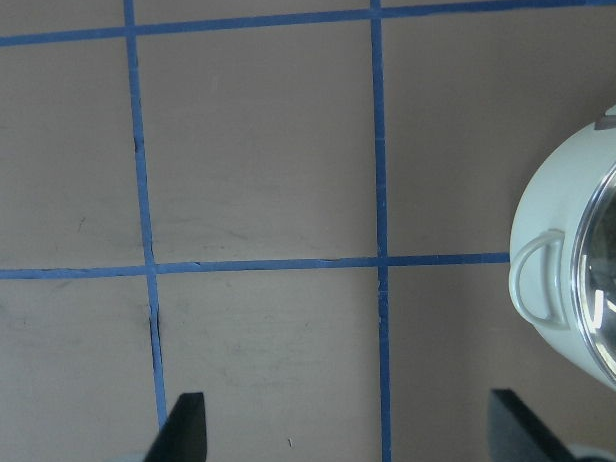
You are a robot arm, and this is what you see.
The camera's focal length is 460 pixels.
Prompt: How far are the spot at (270,121) and the spot at (359,121) from each other?
a. 27.8 cm
b. 15.5 cm
c. 8.7 cm
Response: c

Prompt: distance from camera to the spot at (72,235)?
a. 33.5 cm
b. 48.3 cm
c. 69.6 cm
d. 23.2 cm
Response: b

Prompt: What's the depth to the spot at (170,249)?
a. 47.7 cm
b. 173.0 cm
c. 90.9 cm
Response: a

Prompt: What's the z-distance of the spot at (288,196) from the camera?
a. 46.3 cm
b. 162.2 cm
c. 106.8 cm
d. 70.3 cm
Response: a

